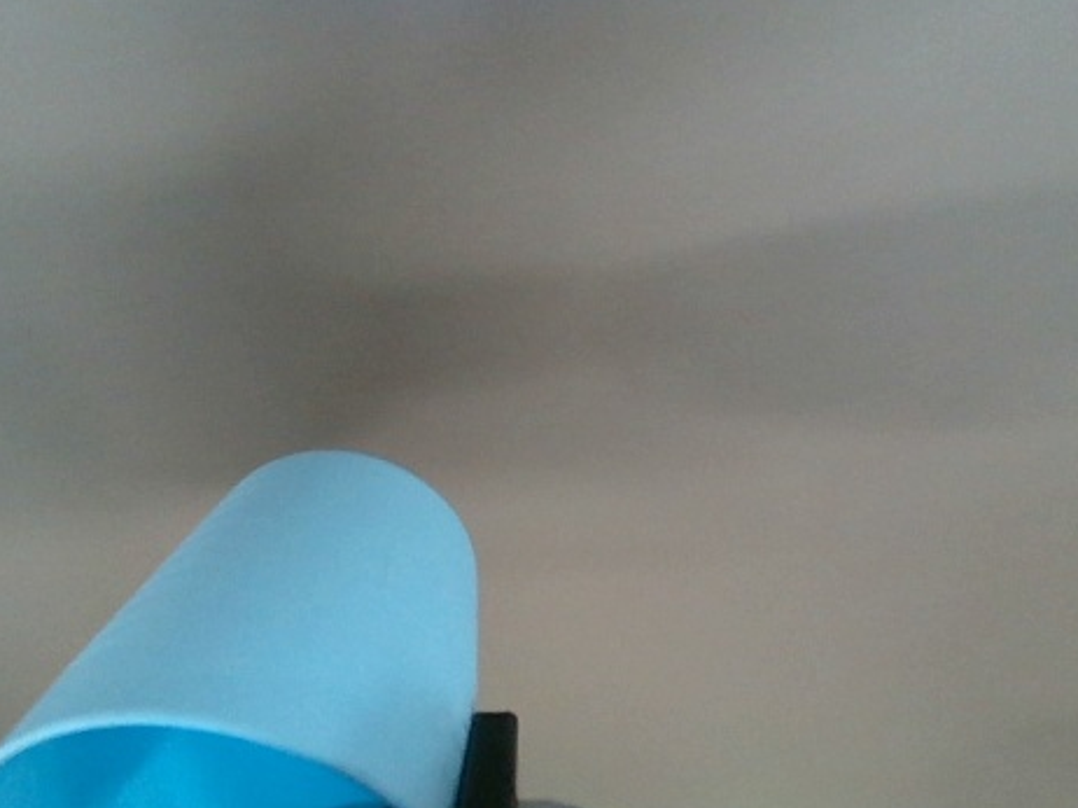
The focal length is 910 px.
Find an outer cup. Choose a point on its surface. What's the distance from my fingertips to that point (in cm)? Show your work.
Where the fingertips would meet: pixel (464, 755), depth ≈ 16.4 cm
Outer cup: pixel (281, 685), depth ≈ 12.1 cm
Forward = object depth - fingertip depth = 12.1 - 16.4 = -4.3 cm
Right of the fingertips ≈ -2.2 cm
Down from the fingertips ≈ -2.5 cm
Distance = √(forward² + right² + down²) = √((-4.3)² + (-2.2)² + (-2.5)²) = 5.4 cm
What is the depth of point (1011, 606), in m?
0.33
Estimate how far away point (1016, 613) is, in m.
0.33
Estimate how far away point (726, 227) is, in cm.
25.5
